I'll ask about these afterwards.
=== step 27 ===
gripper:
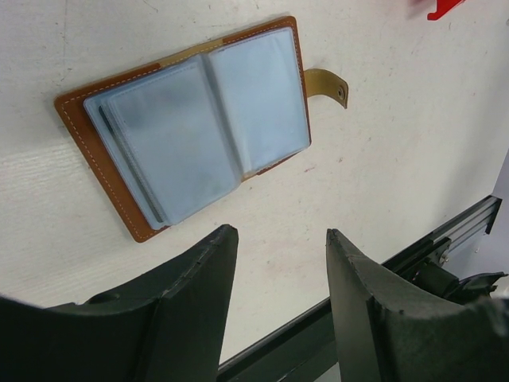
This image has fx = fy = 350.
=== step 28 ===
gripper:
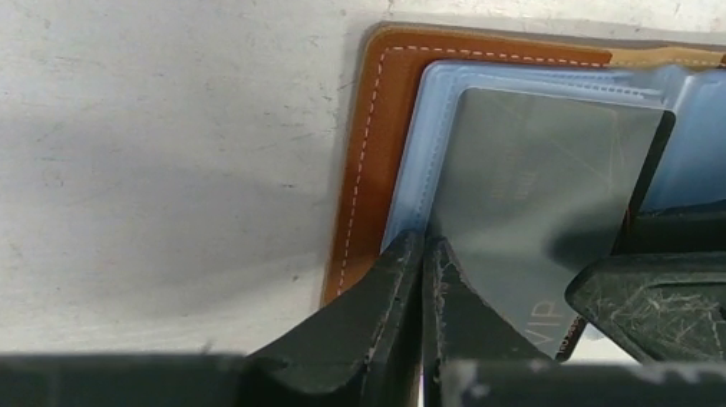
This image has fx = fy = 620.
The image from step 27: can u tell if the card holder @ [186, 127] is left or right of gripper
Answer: Left.
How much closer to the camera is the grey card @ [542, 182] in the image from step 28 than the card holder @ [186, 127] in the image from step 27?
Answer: 5.9 cm.
